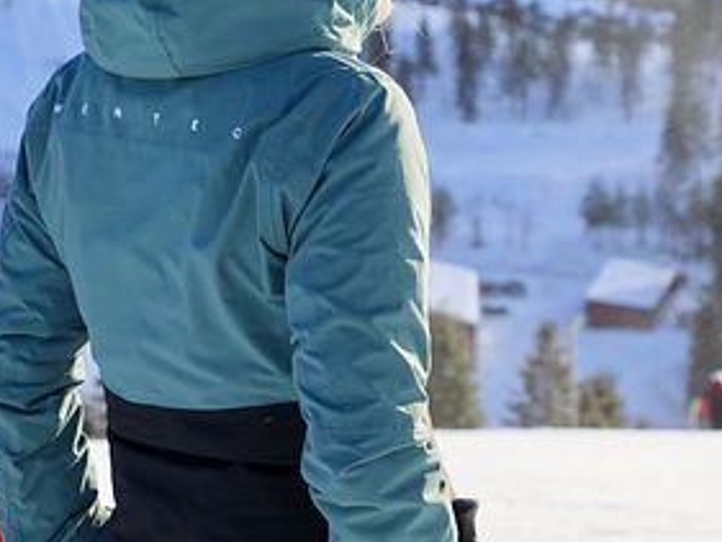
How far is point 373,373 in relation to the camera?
151cm

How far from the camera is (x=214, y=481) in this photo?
5.36ft

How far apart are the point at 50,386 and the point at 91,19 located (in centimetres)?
41

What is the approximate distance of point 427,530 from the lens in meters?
1.55

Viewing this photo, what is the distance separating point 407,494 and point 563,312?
64.1 m

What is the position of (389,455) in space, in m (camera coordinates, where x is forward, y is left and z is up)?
(1.52, -0.02, -0.15)

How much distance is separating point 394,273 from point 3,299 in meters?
0.48

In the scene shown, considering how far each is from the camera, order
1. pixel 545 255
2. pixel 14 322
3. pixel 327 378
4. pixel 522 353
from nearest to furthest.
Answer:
pixel 327 378
pixel 14 322
pixel 522 353
pixel 545 255

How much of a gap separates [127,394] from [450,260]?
240 ft

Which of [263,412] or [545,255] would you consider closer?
[263,412]

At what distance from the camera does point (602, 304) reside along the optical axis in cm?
6206

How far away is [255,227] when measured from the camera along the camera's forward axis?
5.16ft

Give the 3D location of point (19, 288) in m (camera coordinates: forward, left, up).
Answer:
(1.81, 0.34, -0.02)

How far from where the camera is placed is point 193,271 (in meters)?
1.59

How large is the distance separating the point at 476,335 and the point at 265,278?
175ft

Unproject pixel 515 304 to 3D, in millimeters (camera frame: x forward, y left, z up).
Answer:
(66664, -5465, -1181)

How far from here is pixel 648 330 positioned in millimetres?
60534

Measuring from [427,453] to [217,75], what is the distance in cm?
37

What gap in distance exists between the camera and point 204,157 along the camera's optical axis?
1569mm

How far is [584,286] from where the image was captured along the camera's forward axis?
7230cm

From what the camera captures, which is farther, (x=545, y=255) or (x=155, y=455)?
(x=545, y=255)

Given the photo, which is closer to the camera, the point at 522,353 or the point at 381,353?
the point at 381,353

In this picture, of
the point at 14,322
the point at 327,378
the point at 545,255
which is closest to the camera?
the point at 327,378
